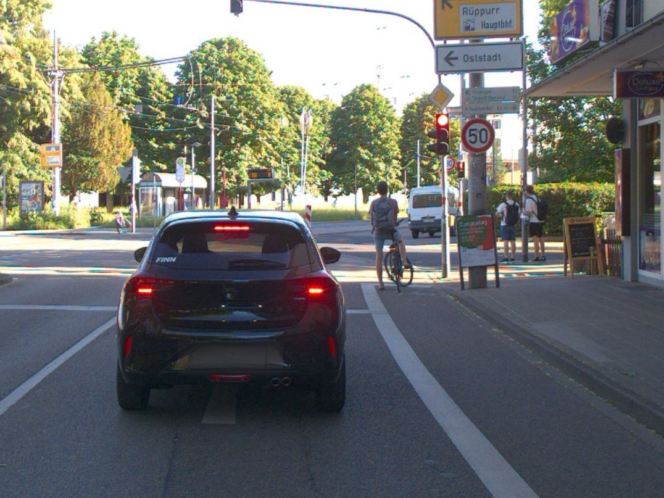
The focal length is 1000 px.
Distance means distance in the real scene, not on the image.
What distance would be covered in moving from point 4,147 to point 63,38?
26.4 ft

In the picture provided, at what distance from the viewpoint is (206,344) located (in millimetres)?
6856

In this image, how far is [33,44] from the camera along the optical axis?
5891cm

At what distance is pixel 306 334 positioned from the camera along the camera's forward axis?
701 cm

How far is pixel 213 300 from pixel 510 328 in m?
5.96

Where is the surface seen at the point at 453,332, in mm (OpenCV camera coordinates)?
(1440, 945, 12029)

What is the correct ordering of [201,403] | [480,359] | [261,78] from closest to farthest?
[201,403] < [480,359] < [261,78]

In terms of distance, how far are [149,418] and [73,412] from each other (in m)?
0.65

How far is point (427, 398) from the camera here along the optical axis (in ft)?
26.5

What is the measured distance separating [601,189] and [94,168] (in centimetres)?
3537

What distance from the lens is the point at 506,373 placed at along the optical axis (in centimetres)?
932

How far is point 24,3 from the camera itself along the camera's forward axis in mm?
58041

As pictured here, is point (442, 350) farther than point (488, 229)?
No

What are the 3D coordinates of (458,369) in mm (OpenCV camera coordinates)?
(1165, 1058, 9366)

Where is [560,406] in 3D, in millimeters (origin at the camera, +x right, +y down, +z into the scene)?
(1744, 1150, 7833)

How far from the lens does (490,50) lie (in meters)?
17.5

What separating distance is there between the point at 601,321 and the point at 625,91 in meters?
3.88

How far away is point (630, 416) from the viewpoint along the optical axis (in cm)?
757

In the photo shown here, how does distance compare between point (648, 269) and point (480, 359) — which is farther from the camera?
point (648, 269)

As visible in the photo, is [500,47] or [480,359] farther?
[500,47]

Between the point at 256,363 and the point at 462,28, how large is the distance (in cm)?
1192

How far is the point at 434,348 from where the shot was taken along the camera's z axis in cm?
1070

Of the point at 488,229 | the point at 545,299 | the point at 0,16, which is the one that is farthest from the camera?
the point at 0,16
